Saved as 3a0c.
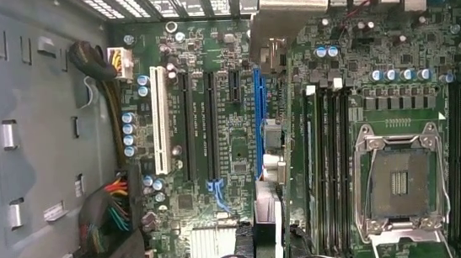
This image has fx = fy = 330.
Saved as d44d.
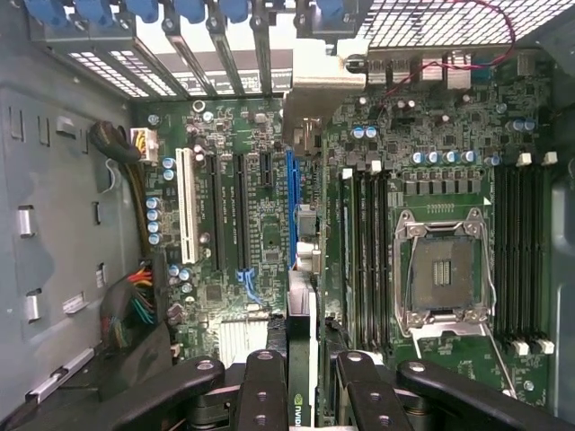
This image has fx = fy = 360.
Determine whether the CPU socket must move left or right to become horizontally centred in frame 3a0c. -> left
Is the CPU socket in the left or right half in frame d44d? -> right
